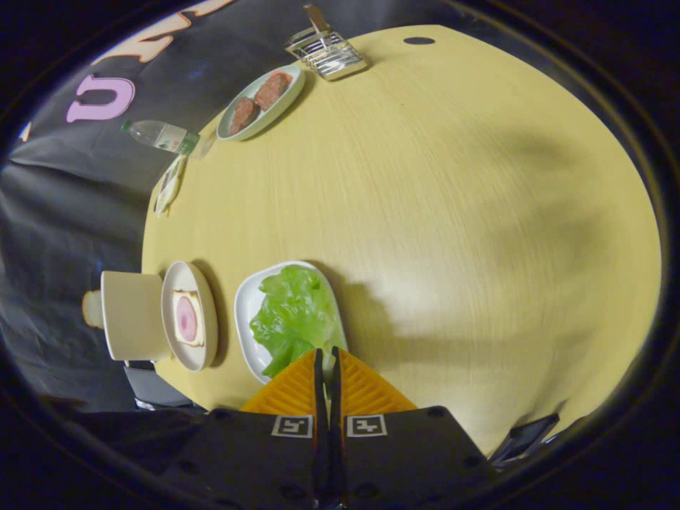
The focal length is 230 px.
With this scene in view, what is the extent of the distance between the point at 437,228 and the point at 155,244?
0.72 metres

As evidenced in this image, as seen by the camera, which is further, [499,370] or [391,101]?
[391,101]

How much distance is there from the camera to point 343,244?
0.681 ft

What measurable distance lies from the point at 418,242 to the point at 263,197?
201 mm

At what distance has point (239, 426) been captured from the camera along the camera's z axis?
53 mm

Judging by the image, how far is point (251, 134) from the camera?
0.996 feet

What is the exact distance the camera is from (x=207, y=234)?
34.1 centimetres

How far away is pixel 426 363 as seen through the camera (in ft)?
0.50

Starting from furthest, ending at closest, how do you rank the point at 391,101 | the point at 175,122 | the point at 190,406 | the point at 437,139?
the point at 190,406 > the point at 175,122 > the point at 391,101 > the point at 437,139

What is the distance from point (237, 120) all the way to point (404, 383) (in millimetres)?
510

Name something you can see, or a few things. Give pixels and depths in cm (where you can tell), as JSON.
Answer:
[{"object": "bread slice", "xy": [91, 309]}, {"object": "white toaster", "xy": [132, 316]}, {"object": "small flat dish", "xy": [169, 185], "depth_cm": 48.6}, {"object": "wire rack", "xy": [325, 52]}, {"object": "white oval tray", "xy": [244, 310], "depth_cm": 24.9}, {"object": "round white plate", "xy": [178, 280], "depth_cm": 35.5}]

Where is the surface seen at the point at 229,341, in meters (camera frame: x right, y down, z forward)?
(-0.154, 0.137, 0.279)

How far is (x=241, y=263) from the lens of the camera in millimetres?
280

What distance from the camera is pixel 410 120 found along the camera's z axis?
191 millimetres

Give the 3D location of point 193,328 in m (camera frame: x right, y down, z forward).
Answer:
(-0.235, 0.133, 0.303)

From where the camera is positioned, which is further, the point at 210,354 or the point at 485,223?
the point at 210,354

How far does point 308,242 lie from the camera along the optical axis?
22.8cm

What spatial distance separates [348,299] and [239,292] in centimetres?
13.5
